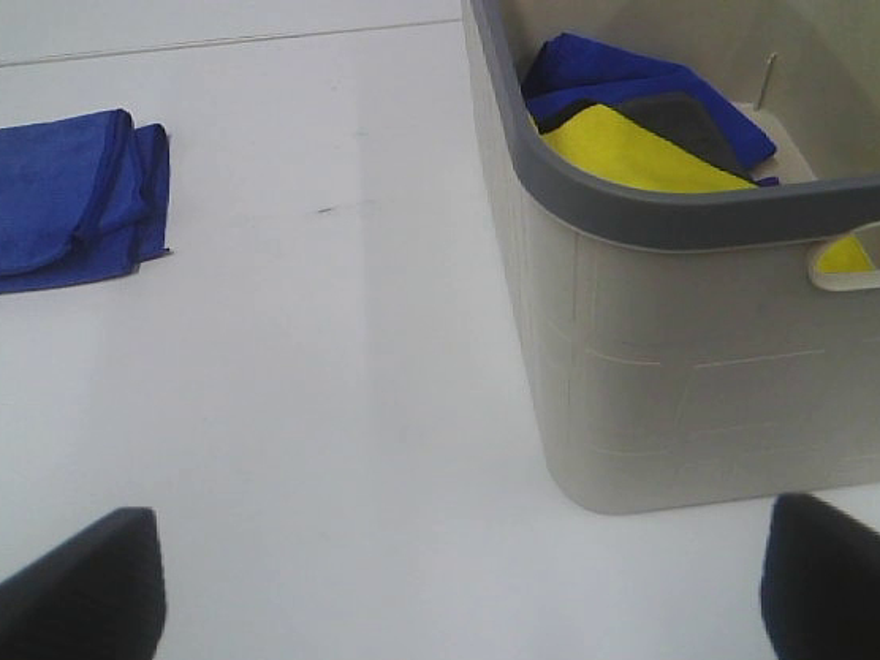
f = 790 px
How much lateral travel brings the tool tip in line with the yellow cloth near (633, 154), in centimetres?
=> right by 11.0 cm
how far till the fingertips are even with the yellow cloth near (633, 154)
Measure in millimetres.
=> 368 mm
